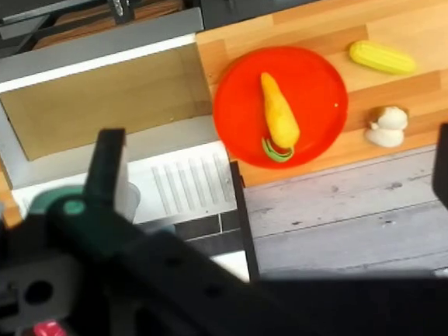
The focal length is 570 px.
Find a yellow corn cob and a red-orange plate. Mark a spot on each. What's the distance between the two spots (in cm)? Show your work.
Yellow corn cob: pixel (381, 58), depth ≈ 74.9 cm
Red-orange plate: pixel (238, 106), depth ≈ 78.9 cm
Difference in the image plane ≈ 19.5 cm
Depth difference = 78.9 − 74.9 = 4.0 cm
Straight-line distance = √(difference in the image plane² + depth difference²) = √(19.5² + 4.0²) = 19.9 cm
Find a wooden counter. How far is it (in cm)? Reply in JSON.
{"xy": [435, 29], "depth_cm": 76.3}
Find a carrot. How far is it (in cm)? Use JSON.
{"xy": [278, 110], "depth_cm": 75.2}
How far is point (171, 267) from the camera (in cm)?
8.8
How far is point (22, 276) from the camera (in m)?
0.111
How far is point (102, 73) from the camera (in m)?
0.886
